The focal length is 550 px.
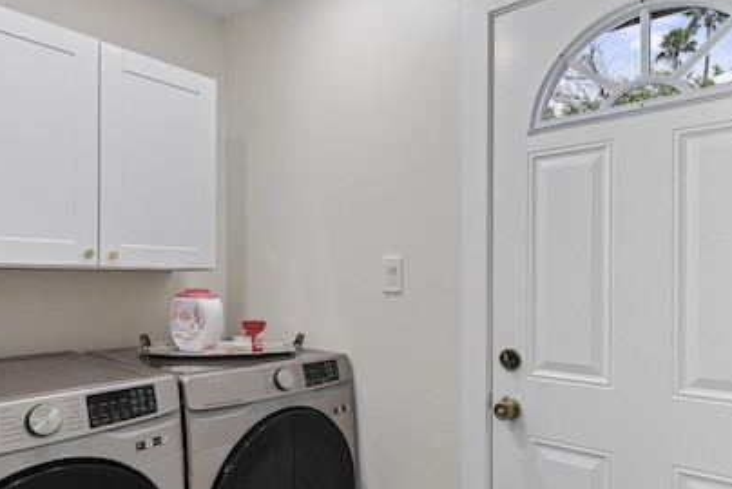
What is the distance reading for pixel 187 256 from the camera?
2.06 metres

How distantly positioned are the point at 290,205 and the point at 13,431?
134cm

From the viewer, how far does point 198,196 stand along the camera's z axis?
2104mm

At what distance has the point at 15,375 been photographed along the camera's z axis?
4.82ft

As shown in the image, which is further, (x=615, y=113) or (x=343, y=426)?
(x=343, y=426)

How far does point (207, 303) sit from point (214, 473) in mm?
596

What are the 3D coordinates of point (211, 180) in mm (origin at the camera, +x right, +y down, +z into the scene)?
(-609, -247, 2160)

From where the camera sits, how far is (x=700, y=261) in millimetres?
1333

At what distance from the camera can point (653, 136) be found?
1.41 m

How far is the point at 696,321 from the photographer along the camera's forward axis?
1.33 metres

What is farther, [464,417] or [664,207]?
[464,417]

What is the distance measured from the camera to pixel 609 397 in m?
1.44

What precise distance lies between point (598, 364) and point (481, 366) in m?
0.33

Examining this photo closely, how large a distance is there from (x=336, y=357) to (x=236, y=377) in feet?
1.53

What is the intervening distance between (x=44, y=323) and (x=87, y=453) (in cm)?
89

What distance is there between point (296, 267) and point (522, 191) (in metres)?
0.98

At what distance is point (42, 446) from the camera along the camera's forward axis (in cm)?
117

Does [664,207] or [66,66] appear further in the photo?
[66,66]

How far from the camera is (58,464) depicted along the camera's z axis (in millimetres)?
1190

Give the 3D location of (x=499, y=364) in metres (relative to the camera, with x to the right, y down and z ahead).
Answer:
(0.39, 0.36, 1.64)

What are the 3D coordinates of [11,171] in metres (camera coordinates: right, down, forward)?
(-1.05, -0.21, 1.60)

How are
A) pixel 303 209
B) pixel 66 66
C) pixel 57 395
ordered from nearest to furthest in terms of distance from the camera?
pixel 57 395
pixel 66 66
pixel 303 209

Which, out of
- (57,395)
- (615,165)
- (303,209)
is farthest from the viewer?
(303,209)
